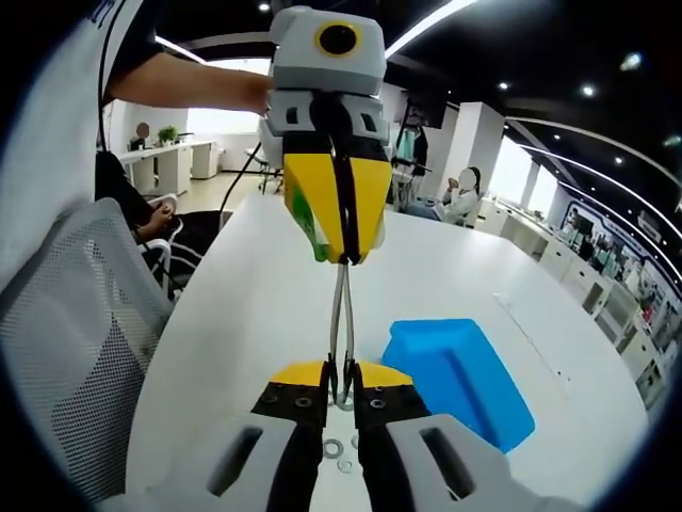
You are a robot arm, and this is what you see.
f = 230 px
Prompt: Q: distance between the spot at (211,387) and the spot at (314,238)? Answer in m.
Response: 0.184

Prompt: How much distance separates the camera from the spot at (431,428)? Answer in m.
Response: 0.050

Prompt: is the spot at (433,276) further away than 0.9 m from cam
Response: no

Prompt: Depth reading at the spot at (376,414)? Answer in m.
Response: 0.065

